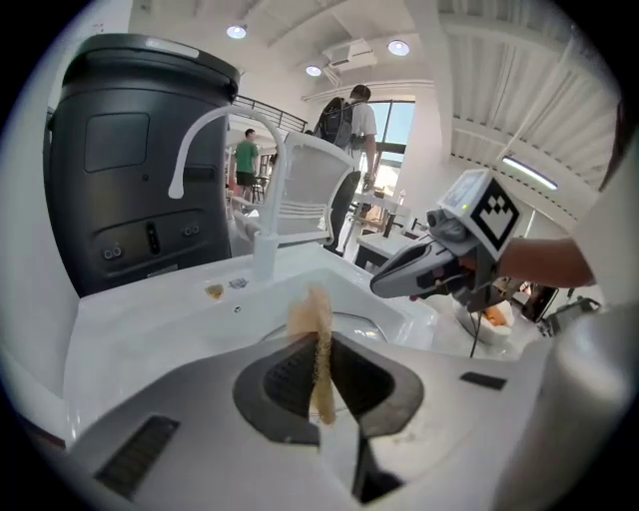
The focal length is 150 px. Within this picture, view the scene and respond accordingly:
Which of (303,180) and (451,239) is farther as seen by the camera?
(303,180)

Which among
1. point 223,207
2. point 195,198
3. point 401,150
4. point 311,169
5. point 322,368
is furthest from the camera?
point 401,150

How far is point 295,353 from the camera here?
7.3 centimetres

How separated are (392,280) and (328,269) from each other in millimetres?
332

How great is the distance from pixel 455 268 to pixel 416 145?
5123mm

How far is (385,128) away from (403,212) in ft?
14.98

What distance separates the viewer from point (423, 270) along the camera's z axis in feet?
0.44

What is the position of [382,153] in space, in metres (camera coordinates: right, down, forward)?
(2.051, -3.471, 4.247)

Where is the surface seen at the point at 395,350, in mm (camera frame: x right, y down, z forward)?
(41, 52, 70)

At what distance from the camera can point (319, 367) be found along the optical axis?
9.6 cm

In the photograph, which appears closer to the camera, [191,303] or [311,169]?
[191,303]

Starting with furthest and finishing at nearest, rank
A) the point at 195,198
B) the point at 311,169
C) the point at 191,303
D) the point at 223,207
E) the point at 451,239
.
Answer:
the point at 311,169 > the point at 223,207 > the point at 195,198 > the point at 191,303 > the point at 451,239

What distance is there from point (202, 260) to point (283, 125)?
22.298 ft

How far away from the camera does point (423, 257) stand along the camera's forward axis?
148 millimetres

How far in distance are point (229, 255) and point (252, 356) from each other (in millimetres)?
582

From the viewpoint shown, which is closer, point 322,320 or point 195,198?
point 322,320

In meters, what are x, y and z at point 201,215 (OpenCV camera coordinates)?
(-0.375, -0.129, 0.386)

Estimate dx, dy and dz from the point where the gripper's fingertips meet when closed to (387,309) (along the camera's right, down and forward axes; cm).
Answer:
(16.7, 8.8, 25.5)

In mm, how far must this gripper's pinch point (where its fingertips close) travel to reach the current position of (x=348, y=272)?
367

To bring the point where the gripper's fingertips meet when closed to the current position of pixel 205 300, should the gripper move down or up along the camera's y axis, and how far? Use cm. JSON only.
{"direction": "down", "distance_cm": 3.8}

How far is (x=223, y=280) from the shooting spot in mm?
316

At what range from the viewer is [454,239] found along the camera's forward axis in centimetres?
12.6

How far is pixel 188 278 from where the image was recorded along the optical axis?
270 millimetres

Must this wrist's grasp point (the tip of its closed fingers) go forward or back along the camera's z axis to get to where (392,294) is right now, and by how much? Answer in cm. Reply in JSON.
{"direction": "forward", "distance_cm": 4.2}

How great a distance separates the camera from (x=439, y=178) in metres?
3.13

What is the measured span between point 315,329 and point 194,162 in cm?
51.1

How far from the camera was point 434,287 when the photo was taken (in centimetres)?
13.1
